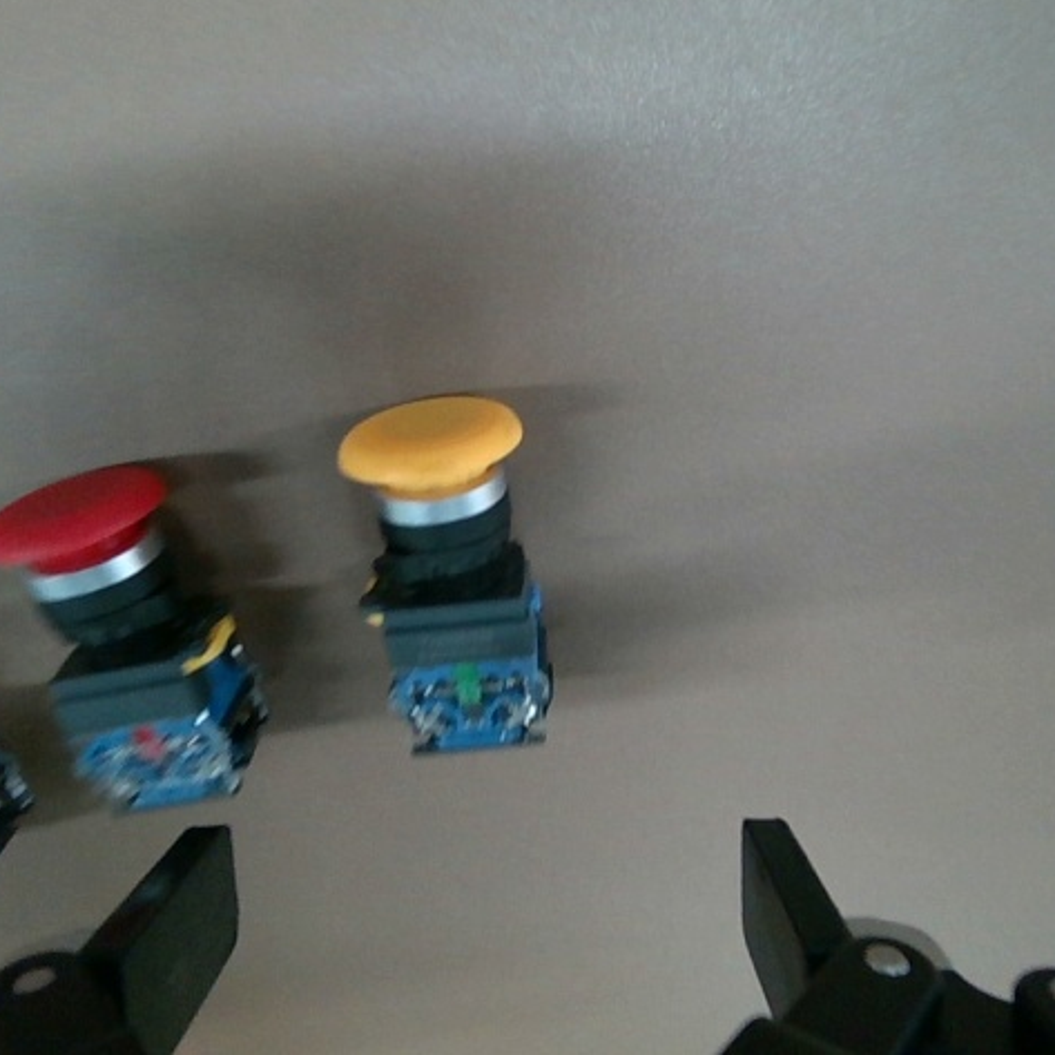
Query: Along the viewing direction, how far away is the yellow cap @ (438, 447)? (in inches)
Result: 7.2 inches
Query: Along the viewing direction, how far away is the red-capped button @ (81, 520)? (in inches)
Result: 7.3 inches
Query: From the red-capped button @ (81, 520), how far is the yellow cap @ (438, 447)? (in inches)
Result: 3.1 inches
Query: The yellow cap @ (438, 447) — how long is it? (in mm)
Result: 39 millimeters
